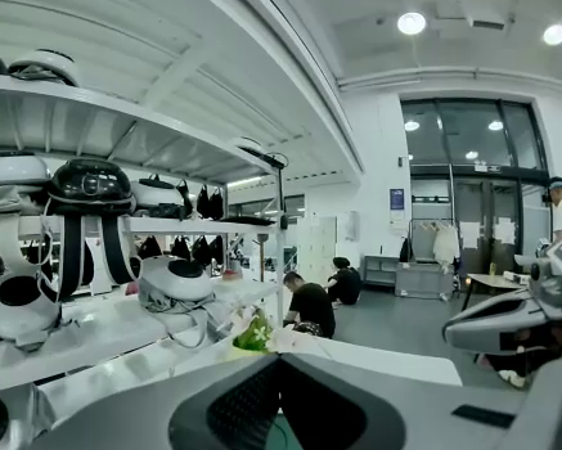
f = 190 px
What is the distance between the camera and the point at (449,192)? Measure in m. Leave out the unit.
3.61

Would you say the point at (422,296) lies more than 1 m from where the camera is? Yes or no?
yes

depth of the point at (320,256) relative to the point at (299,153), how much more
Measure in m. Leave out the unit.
0.77

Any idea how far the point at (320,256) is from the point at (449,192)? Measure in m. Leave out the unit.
3.29

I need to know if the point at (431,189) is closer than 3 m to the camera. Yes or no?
no

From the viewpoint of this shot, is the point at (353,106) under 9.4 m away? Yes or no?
yes

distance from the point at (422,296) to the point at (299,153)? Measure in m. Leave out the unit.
3.57

